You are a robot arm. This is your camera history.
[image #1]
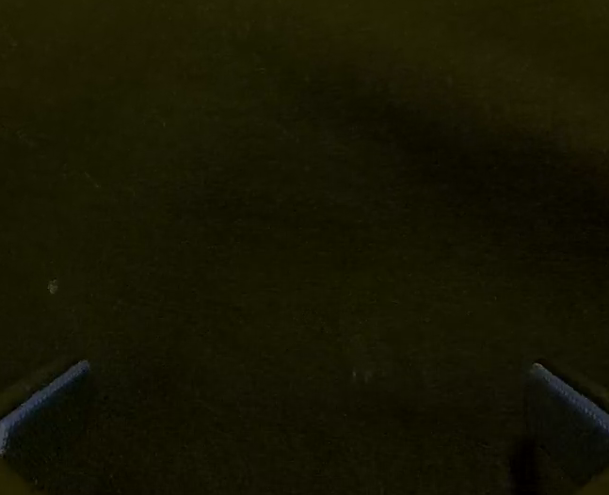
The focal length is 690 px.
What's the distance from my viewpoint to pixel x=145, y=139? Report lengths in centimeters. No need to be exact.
26 cm
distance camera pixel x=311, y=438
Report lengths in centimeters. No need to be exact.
18 cm
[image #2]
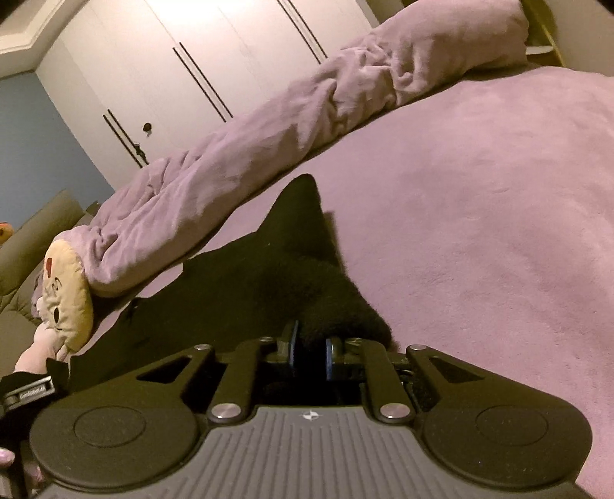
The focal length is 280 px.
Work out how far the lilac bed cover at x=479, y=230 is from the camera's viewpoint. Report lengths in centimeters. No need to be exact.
17 cm
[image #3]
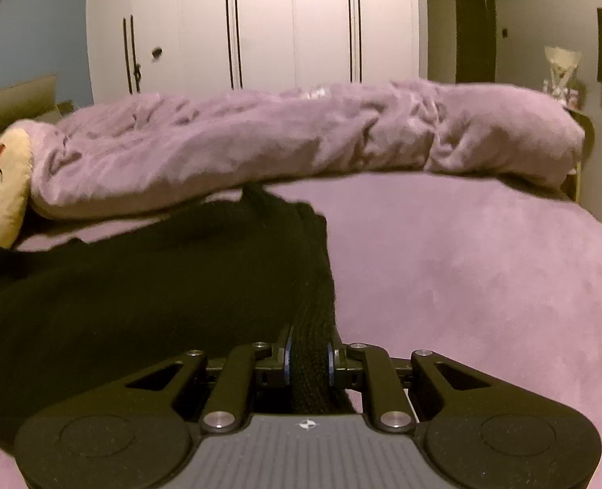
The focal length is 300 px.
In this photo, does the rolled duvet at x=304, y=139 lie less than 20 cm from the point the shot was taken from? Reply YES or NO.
NO
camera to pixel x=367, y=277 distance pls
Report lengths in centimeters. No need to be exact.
27 cm
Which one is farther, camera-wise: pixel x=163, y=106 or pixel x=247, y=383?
Pixel x=163, y=106
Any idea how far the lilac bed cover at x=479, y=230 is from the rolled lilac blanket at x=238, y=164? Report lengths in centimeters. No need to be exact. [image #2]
41 cm
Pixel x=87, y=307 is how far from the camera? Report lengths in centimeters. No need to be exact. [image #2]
52 cm
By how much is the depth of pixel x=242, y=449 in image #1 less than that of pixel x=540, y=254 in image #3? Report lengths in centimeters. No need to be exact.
8 cm
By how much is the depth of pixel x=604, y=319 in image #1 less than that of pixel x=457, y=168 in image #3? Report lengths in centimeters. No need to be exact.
30 cm
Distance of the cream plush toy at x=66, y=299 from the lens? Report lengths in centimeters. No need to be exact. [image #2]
49 cm
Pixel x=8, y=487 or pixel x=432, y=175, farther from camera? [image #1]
Pixel x=432, y=175
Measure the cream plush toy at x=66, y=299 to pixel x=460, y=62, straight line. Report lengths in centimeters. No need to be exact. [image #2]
96 cm
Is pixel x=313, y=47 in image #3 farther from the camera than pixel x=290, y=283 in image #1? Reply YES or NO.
YES
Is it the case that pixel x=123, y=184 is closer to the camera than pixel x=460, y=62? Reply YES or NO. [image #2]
NO
